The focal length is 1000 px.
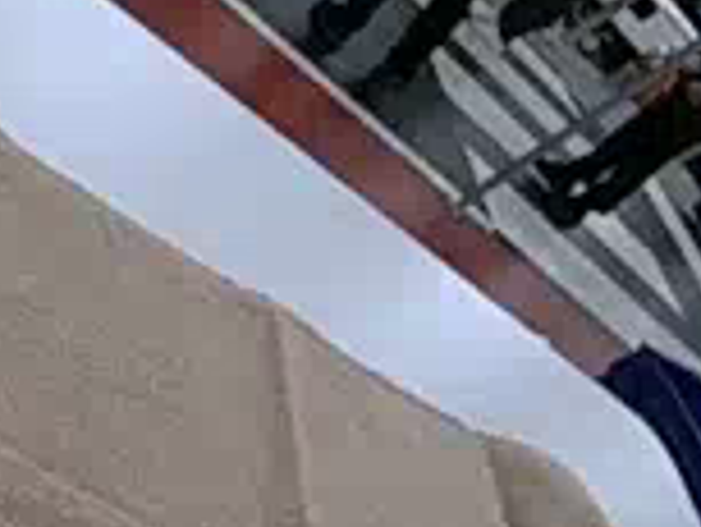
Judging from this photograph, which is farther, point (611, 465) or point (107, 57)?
point (611, 465)

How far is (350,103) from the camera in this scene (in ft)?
11.767

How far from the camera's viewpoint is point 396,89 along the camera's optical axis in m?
4.135

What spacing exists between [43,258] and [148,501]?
104mm

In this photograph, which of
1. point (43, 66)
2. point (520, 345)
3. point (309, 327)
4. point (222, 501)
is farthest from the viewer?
point (520, 345)

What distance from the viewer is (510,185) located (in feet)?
15.167

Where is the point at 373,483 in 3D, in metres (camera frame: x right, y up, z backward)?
(0.009, -0.106, -0.493)

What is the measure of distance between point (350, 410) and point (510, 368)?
0.824 ft

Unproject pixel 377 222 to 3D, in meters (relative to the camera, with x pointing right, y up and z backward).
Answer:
(0.015, 0.028, -0.705)

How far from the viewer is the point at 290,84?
3.226 meters

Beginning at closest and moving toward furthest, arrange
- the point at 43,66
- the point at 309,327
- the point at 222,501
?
the point at 222,501 → the point at 43,66 → the point at 309,327

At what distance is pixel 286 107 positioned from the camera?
3096mm

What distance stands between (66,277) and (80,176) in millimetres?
68

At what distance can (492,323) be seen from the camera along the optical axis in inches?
30.30

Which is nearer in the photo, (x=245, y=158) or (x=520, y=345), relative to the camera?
(x=245, y=158)

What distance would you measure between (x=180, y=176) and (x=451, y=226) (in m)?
3.161

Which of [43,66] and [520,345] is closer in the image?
[43,66]

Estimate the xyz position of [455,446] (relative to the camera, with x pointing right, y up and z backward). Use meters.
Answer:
(0.056, -0.104, -0.591)

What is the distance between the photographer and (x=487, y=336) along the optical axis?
74.0cm

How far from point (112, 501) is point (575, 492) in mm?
390

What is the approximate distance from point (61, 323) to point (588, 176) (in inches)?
184.63

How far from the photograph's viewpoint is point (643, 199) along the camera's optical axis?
7094mm

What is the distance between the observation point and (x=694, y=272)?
6.871 meters
